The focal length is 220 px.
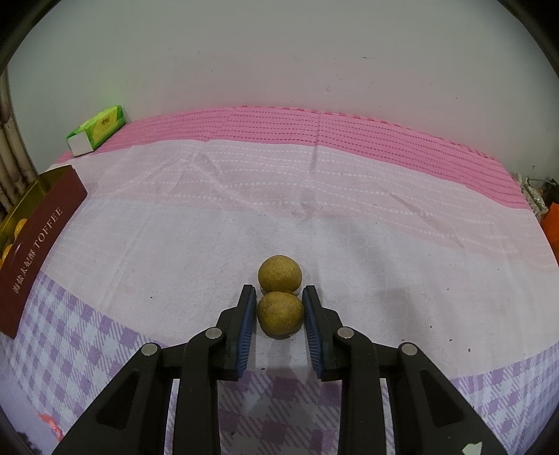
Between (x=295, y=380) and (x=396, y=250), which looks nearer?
(x=295, y=380)

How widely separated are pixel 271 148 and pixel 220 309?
19.4 centimetres

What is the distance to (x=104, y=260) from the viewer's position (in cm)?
14.1

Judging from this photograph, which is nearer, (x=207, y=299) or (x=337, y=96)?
(x=207, y=299)

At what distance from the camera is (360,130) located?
28.7 centimetres

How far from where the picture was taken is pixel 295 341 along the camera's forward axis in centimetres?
11.0

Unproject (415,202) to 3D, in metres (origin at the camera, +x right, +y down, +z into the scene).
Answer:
(0.139, -0.036, 0.185)

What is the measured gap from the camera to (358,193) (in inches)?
7.48

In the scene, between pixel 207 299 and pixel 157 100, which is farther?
pixel 157 100

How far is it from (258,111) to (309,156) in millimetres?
175

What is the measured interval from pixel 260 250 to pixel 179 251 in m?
0.062

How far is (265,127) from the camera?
0.284m

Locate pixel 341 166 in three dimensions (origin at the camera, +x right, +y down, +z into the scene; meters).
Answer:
(0.069, -0.078, 0.218)

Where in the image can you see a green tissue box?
(98,130)

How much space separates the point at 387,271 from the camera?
0.136 metres

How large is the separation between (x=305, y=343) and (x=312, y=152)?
206 mm

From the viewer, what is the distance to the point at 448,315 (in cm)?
11.1

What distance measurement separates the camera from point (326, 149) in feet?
0.794
